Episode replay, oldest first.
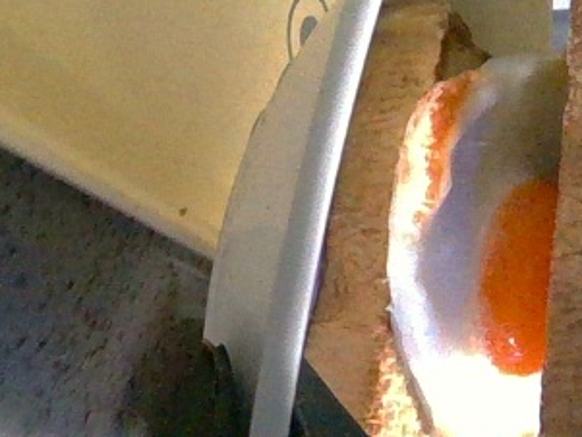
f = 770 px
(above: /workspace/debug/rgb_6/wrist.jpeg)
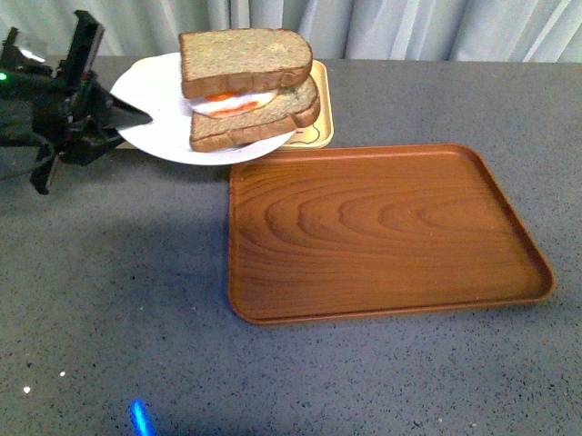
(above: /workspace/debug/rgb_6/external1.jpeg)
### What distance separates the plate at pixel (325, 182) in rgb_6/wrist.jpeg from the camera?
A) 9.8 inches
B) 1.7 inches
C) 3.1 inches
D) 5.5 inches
C) 3.1 inches

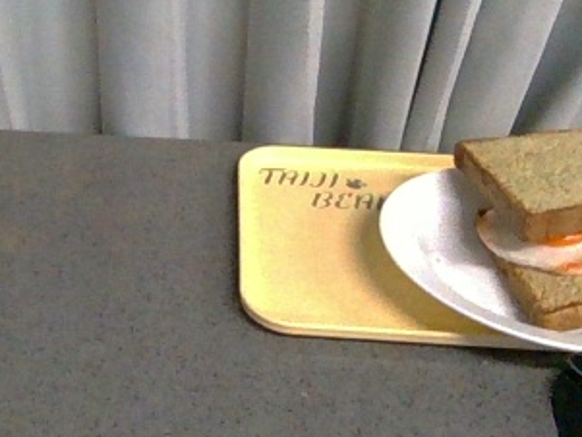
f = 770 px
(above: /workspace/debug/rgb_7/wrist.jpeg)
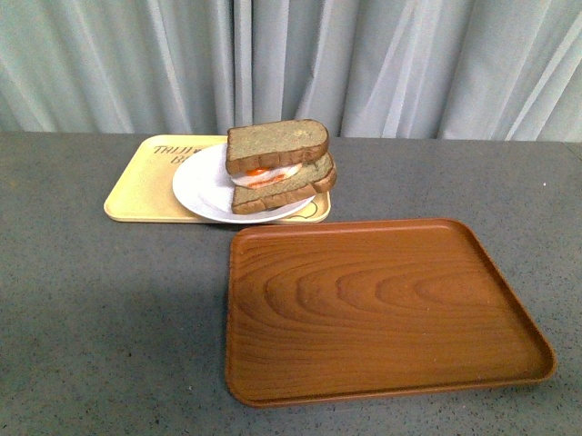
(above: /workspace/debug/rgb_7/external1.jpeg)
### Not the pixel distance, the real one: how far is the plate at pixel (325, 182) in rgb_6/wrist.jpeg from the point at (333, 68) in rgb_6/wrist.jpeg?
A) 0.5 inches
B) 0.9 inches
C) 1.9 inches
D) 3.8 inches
A) 0.5 inches

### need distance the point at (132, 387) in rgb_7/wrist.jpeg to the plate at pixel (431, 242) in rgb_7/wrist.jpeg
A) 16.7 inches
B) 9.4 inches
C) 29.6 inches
B) 9.4 inches

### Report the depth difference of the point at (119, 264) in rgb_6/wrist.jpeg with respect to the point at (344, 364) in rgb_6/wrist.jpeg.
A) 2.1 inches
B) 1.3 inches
A) 2.1 inches

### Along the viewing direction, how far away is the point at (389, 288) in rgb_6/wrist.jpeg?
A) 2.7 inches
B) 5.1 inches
B) 5.1 inches

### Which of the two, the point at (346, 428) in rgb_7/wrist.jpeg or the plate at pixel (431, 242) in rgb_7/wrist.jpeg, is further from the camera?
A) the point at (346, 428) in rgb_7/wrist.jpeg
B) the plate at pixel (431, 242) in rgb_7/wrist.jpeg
B) the plate at pixel (431, 242) in rgb_7/wrist.jpeg

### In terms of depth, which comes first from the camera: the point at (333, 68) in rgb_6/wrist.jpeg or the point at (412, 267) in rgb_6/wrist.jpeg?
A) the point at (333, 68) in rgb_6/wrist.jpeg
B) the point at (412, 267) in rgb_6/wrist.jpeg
A) the point at (333, 68) in rgb_6/wrist.jpeg

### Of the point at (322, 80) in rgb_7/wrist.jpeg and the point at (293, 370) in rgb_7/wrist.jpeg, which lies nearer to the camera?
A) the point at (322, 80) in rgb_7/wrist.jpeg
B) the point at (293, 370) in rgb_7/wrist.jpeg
B) the point at (293, 370) in rgb_7/wrist.jpeg

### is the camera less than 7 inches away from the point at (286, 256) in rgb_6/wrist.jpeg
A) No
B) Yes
B) Yes

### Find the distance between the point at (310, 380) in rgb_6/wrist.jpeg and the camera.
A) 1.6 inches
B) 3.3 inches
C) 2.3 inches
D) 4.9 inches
B) 3.3 inches

